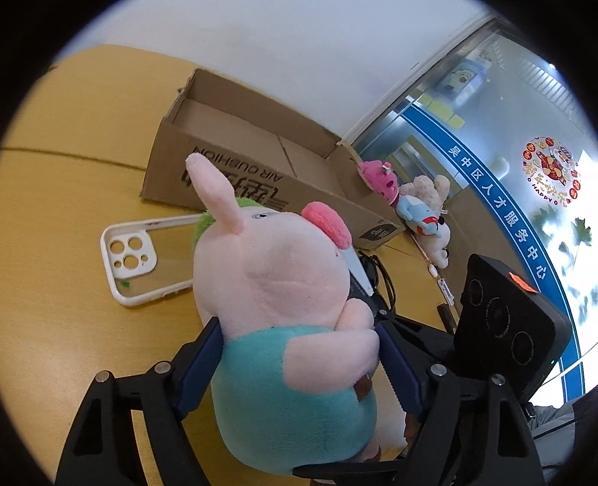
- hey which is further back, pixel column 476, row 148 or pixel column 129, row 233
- pixel column 476, row 148
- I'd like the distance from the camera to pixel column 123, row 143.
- 19.9cm
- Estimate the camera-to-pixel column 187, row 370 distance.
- 7.3cm
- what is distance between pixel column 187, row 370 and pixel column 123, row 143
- 29.1cm
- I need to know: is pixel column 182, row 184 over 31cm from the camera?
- no
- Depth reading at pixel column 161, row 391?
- 6.0cm
